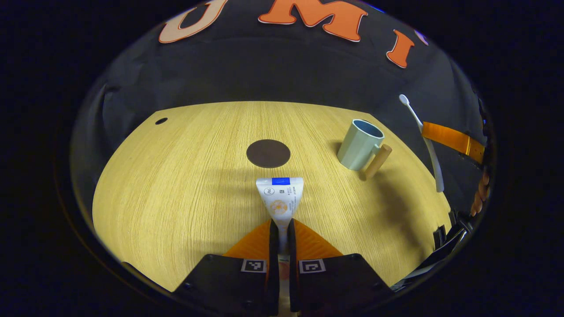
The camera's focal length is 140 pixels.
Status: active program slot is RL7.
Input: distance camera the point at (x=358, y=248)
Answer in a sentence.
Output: The point at (x=358, y=248) has a depth from the camera of 155mm.
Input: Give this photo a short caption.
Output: Gripper at work above a wooden table
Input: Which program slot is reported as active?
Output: The active program slot is RL7.
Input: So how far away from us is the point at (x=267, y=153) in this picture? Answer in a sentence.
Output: The range from the camera to the point at (x=267, y=153) is 295mm.
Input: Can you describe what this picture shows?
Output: A gripper with orange fingers holds a white tube over a wooden table, with a pale green mug on it and another orange-fingered gripper holding a toothbrush at the right.
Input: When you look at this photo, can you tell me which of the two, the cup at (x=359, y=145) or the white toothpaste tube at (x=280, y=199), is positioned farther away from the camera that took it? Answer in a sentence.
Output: When the cup at (x=359, y=145) and the white toothpaste tube at (x=280, y=199) are compared by camera distance, the farther is the cup.
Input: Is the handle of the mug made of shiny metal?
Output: No, it looks like wood.
